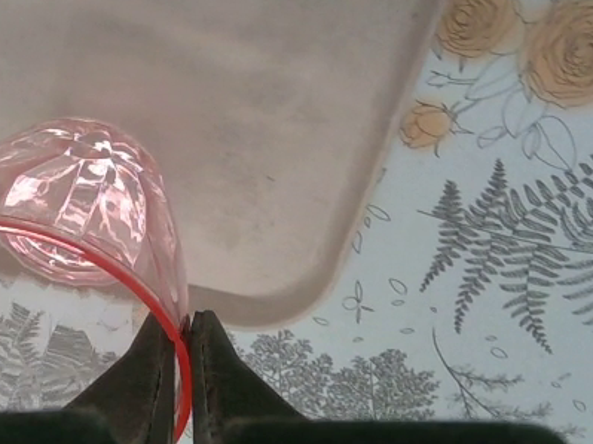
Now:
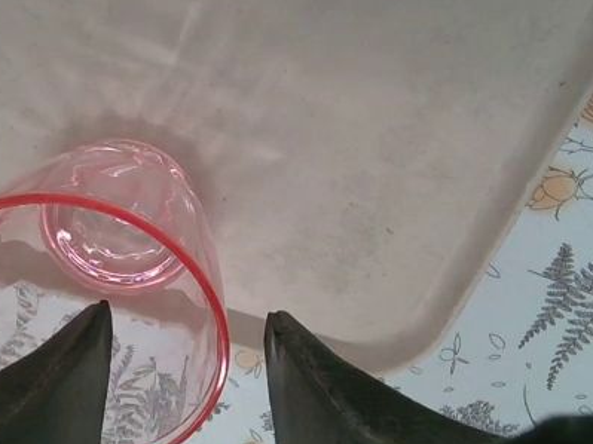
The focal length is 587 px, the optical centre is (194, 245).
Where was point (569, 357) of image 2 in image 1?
[473, 297]
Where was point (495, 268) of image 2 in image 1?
[384, 210]
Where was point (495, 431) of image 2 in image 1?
[411, 379]
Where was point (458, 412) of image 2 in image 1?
[371, 362]
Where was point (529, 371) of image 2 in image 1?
[435, 315]
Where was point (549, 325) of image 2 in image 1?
[447, 266]
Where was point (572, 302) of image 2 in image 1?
[466, 240]
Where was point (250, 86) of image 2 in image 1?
[110, 42]
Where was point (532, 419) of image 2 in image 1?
[447, 365]
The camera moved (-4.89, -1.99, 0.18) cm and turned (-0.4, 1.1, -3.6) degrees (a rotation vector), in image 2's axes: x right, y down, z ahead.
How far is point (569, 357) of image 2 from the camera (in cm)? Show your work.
In image 1: (473, 297)
Lens distortion: small
Without the rotation = (473, 297) rotated by (0.4, -1.1, 3.6) degrees = (455, 309)
Disparity in x = 455 - 569 = -114 px
Pixels from centre = 455 - 194 = 261 px
Depth = (focal length * move right - pixels from centre * move ahead) / disparity = (587 * (-4.89) - 261 * 0.18) / (-114) = (-2870.43 - 46.98) / (-114) = -2917.41 / (-114) = 25.6 cm
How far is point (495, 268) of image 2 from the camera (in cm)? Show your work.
In image 1: (384, 210)
Lens distortion: small
Without the rotation = (384, 210) rotated by (0.4, -1.1, 3.6) degrees = (374, 218)
Disparity in x = 374 - 495 = -121 px
Pixels from centre = 374 - 194 = 180 px
Depth = (focal length * move right - pixels from centre * move ahead) / disparity = (587 * (-4.89) - 180 * 0.18) / (-121) = (-2870.43 - 32.4) / (-121) = -2902.83 / (-121) = 24.0 cm
